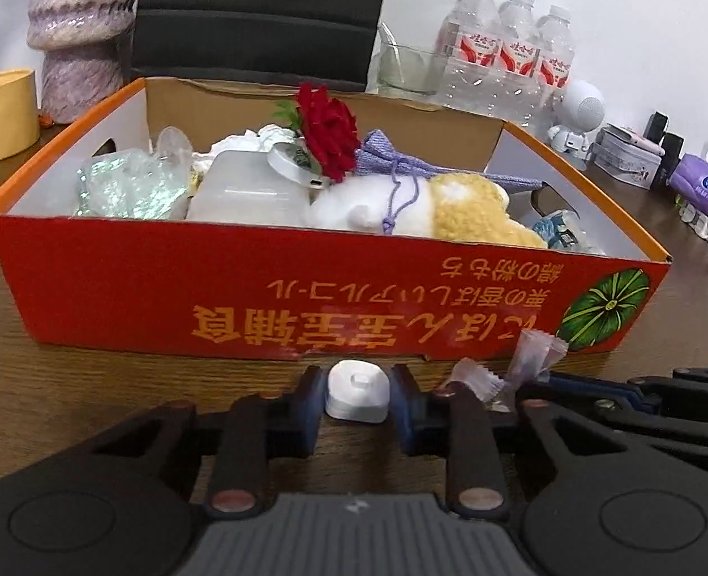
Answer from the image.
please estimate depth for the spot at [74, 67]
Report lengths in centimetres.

33.4 centimetres

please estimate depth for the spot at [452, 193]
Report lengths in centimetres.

22.2 centimetres

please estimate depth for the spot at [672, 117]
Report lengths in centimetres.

58.9 centimetres

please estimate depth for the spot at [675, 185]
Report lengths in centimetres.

49.5 centimetres

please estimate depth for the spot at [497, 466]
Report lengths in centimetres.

7.1 centimetres

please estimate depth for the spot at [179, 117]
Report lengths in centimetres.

30.3 centimetres

